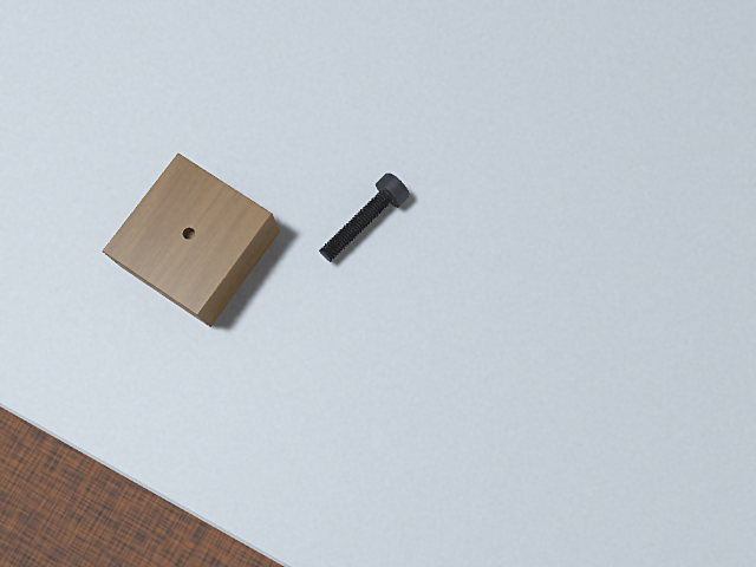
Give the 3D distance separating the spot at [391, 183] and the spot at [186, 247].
approx. 4.6 inches
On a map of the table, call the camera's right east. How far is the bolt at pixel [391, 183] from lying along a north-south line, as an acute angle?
approx. 44 degrees
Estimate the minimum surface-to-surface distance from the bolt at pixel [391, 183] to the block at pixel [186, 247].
approx. 1.1 inches
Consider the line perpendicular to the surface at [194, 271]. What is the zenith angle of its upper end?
approx. 0 degrees
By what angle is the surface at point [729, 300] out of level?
approx. 0 degrees
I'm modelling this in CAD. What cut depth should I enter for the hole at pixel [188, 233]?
approx. 0.3 inches
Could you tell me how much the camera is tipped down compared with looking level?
approx. 76 degrees
